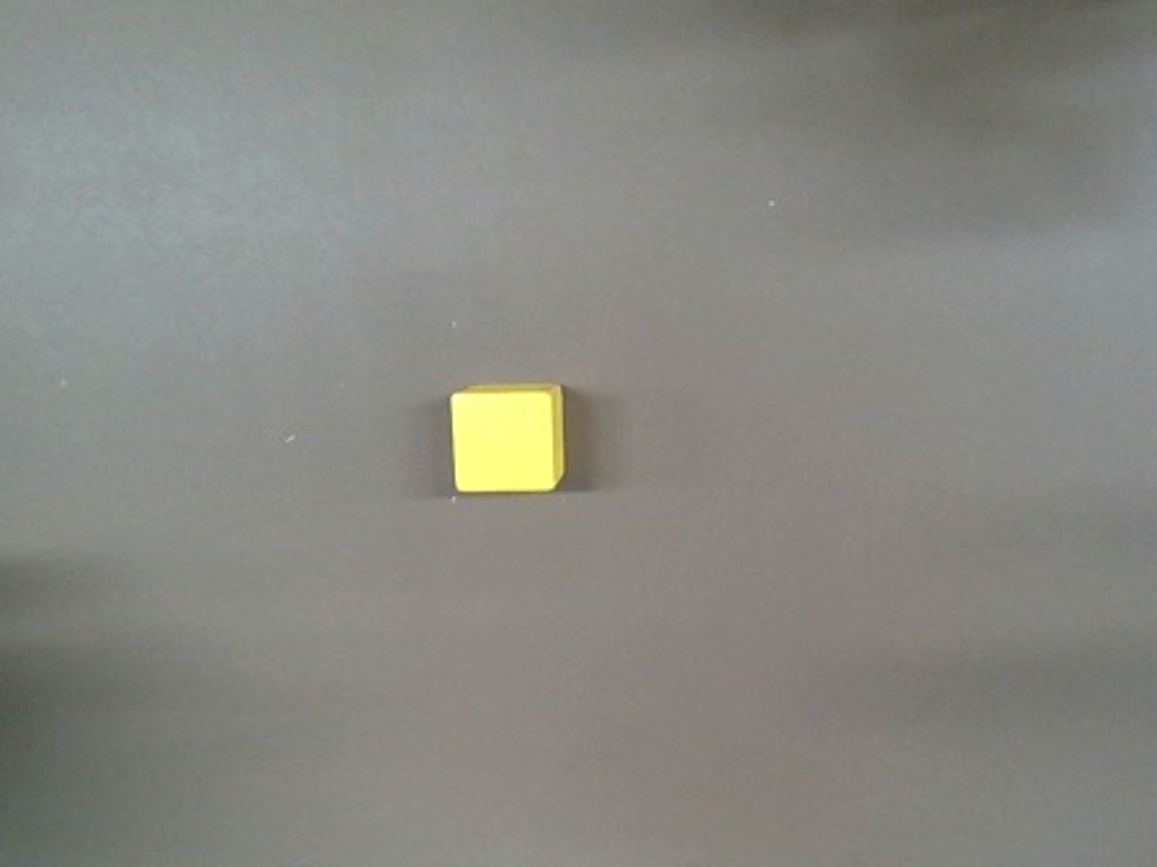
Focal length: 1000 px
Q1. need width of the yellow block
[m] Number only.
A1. 0.057

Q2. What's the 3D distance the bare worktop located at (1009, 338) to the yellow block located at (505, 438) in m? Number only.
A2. 0.262

